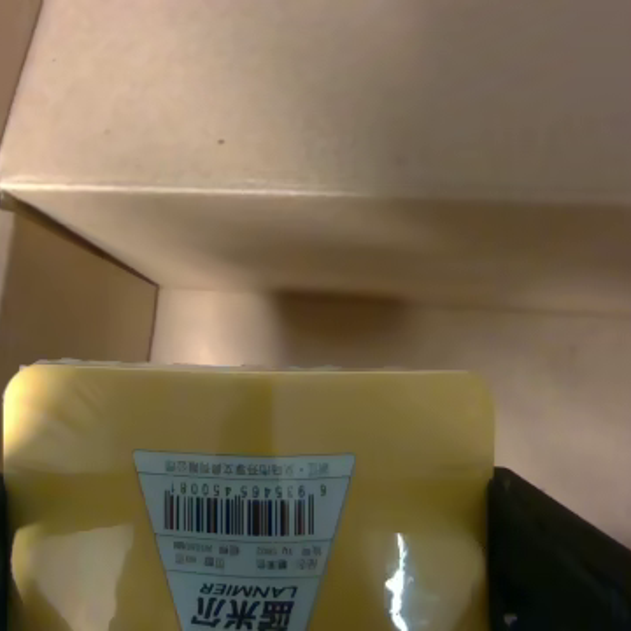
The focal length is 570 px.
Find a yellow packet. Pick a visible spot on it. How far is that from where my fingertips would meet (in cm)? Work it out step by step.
Where the fingertips would meet: at (237, 522), depth ≈ 9.5 cm
Yellow packet: at (248, 474), depth ≈ 7.8 cm
Ahead = object depth - fingertip depth = 7.8 - 9.5 = -1.7 cm
Right of the fingertips ≈ 0.2 cm
Down from the fingertips ≈ -1.3 cm
Total distance = sqrt(ahead^2 + right^2 + down^2) = sqrt((-1.7)^2 + 0.2^2 + (-1.3)^2) = 2.1 cm
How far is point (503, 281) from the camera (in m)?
0.16
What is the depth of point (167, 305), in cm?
22.0
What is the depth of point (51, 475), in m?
0.08
